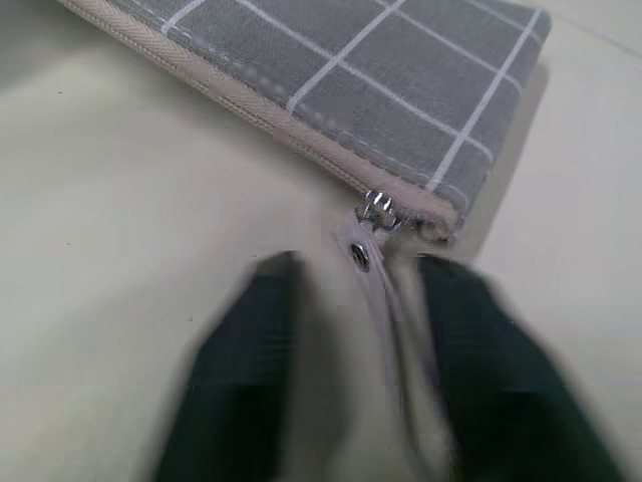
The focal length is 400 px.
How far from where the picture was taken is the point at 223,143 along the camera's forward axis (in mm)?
115

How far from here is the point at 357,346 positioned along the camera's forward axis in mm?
89

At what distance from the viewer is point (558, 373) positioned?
0.07 metres

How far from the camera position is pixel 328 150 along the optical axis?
0.312 ft

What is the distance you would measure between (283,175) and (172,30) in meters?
0.05

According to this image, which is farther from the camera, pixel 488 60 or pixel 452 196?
pixel 488 60

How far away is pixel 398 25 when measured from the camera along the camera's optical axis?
0.393 ft

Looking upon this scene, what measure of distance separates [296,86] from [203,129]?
0.03m

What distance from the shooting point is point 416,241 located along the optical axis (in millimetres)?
100

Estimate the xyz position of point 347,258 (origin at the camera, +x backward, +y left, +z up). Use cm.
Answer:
(-9.6, -0.7, -0.4)

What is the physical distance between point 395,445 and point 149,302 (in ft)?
0.20

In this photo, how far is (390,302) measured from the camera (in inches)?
3.62

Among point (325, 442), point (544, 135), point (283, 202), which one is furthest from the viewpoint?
point (544, 135)

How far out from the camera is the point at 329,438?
0.08 m

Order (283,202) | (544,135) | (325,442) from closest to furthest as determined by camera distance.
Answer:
(325,442) < (283,202) < (544,135)

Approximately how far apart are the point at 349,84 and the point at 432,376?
0.07 metres

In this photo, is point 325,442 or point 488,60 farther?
point 488,60

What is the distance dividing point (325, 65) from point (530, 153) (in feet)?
0.26

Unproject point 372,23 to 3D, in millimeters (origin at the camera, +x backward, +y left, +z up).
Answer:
(-117, -16, 64)

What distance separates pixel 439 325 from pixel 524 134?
10.2cm

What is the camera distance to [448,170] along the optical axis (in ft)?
0.31

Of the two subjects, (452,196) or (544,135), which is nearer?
(452,196)

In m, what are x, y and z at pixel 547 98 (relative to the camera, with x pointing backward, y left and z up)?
(-0.156, -0.091, 0.056)
